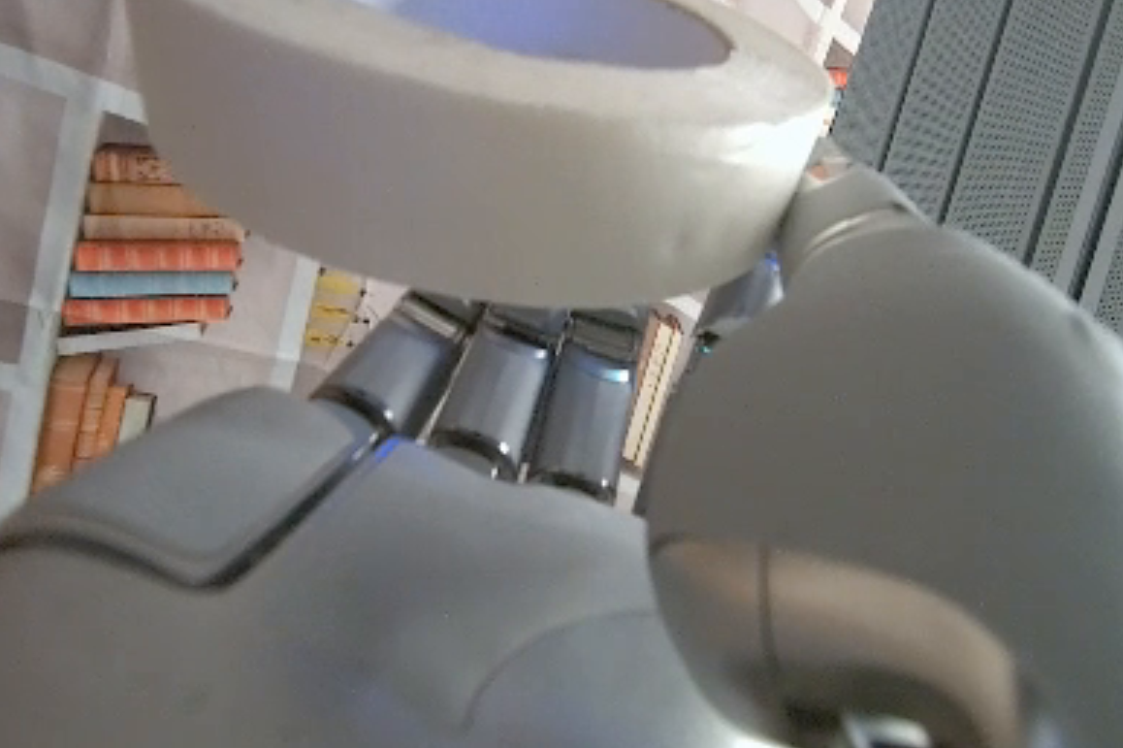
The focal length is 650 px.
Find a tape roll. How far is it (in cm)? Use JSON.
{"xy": [510, 126], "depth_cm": 7.0}
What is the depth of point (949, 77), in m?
1.450
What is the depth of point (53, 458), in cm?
47.1
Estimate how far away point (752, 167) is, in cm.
8.4
